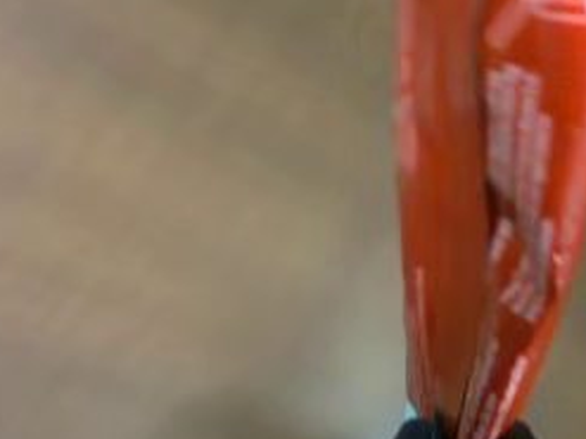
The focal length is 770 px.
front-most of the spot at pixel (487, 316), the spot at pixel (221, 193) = the spot at pixel (487, 316)
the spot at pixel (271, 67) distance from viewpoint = 36.2 centimeters
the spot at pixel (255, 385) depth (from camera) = 36.7 centimeters
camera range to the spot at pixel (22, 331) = 33.3 centimeters
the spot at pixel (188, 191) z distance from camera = 35.2 centimeters
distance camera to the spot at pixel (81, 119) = 33.6 centimeters
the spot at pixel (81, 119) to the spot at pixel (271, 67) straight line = 8.4 centimeters
